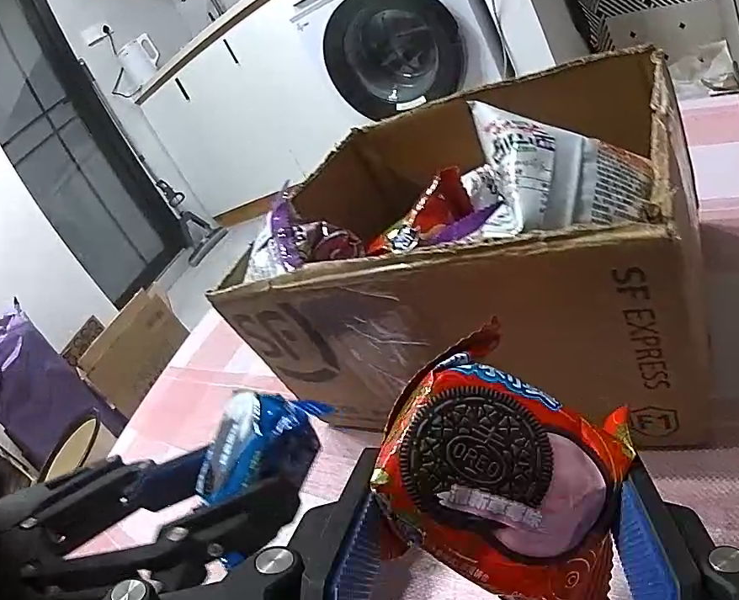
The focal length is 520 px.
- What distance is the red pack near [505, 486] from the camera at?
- Somewhere near 0.10 m.
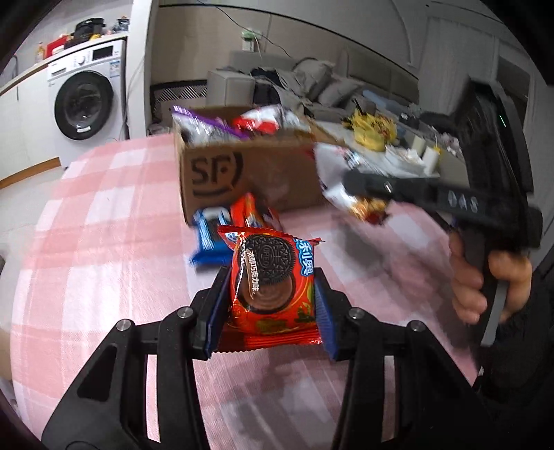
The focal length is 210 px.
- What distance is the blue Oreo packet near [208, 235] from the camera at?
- Somewhere near 0.24 m.
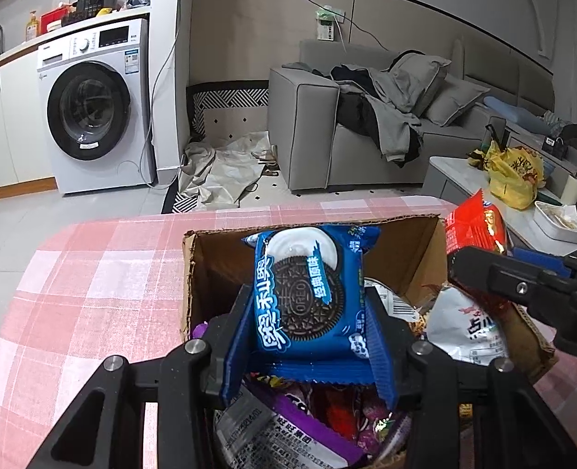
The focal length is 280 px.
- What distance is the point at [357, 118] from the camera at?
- Somewhere near 1.63 m.
